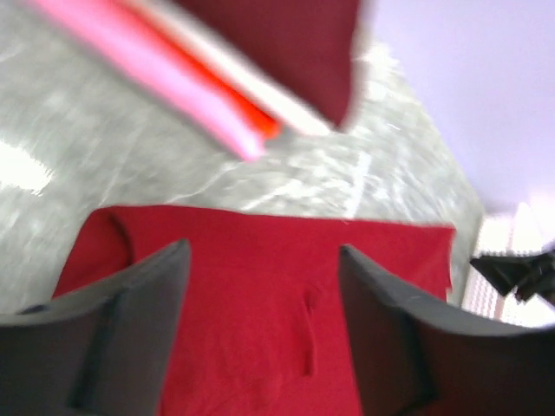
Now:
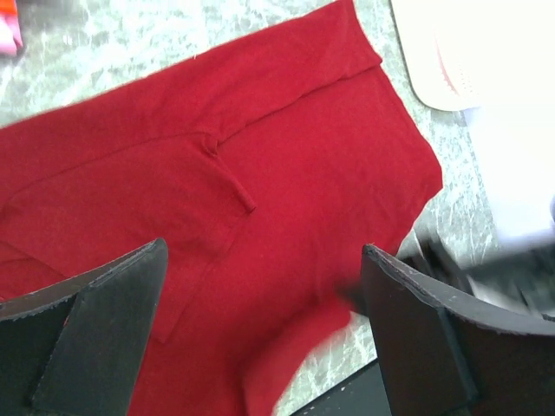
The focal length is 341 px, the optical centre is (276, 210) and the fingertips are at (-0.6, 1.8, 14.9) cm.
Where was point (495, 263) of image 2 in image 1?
out of view
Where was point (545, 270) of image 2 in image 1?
out of view
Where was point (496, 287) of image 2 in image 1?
out of view
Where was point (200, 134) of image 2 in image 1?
[313, 287]
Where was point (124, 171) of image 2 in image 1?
[248, 286]
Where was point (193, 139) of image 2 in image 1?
[306, 288]
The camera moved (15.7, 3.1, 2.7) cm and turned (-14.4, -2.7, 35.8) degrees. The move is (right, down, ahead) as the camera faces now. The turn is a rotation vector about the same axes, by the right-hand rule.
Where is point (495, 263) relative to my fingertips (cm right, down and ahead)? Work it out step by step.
Match in image 1: out of view, so can't triangulate
Estimated depth ≈ 23.9 cm
Right of the camera ≈ 15.6 cm
Down from the camera ≈ 3.8 cm
Offset = (right, down, depth) - fingertips = (15.6, 3.8, 23.9) - (-0.6, 1.8, 14.9) = (16.2, 2.0, 9.0) cm
Between the fingers? no
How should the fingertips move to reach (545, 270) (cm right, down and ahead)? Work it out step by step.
Match in image 1: out of view, so can't triangulate
Estimated depth ≈ 22.8 cm
Right of the camera ≈ 18.3 cm
Down from the camera ≈ 4.1 cm
Offset = (right, down, depth) - fingertips = (18.3, 4.1, 22.8) - (-0.6, 1.8, 14.9) = (18.9, 2.3, 7.9) cm
Between the fingers? no
